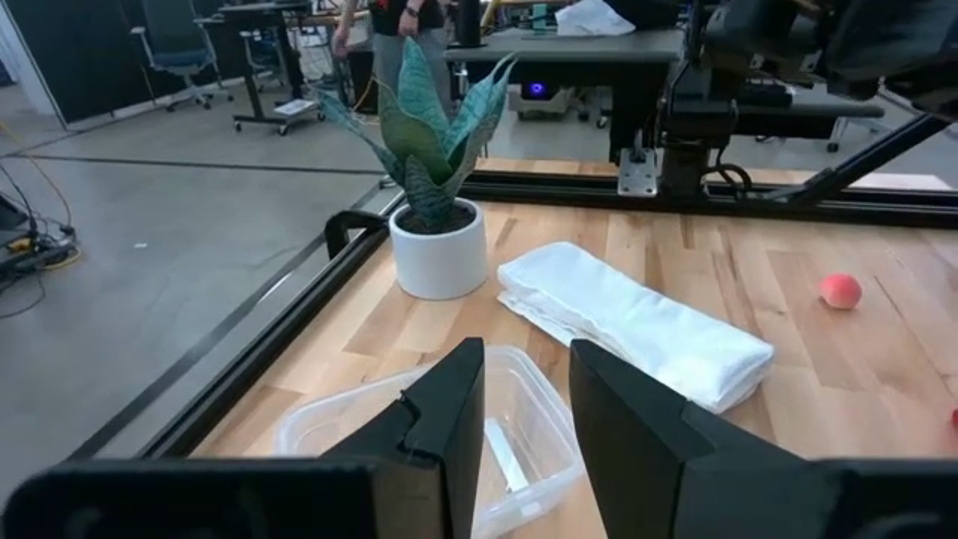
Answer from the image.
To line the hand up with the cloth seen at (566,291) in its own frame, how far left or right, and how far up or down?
Go 6.6 centimetres right and 11.4 centimetres down.
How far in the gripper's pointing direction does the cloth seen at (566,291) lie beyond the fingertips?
Looks like 32.2 centimetres.
